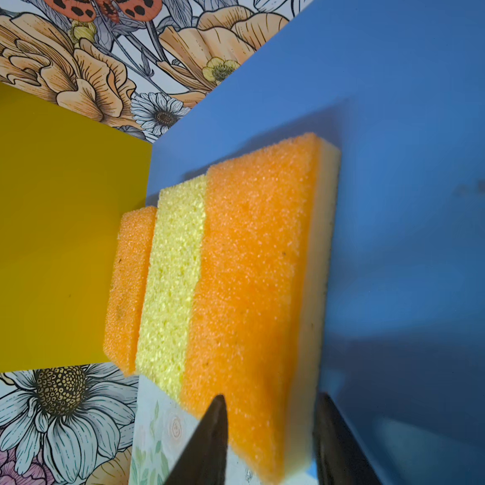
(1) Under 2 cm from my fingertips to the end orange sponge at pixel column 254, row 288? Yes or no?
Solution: No
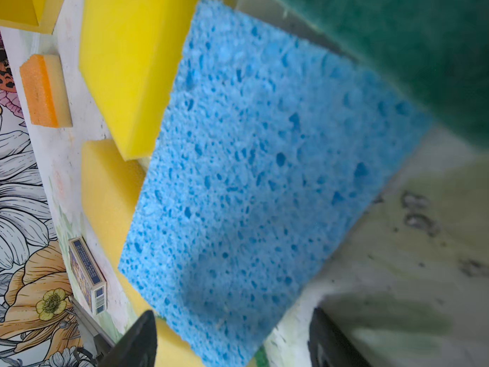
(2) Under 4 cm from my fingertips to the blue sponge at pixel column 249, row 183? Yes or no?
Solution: No
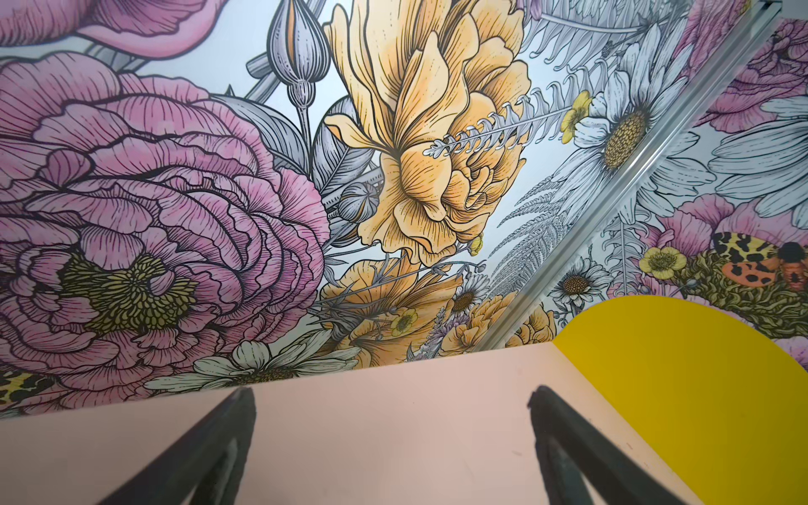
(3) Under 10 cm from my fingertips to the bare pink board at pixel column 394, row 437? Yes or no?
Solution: Yes
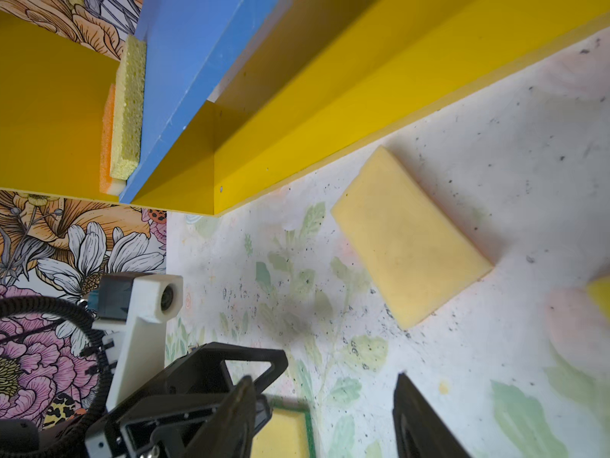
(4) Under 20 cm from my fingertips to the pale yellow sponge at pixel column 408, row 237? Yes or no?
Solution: Yes
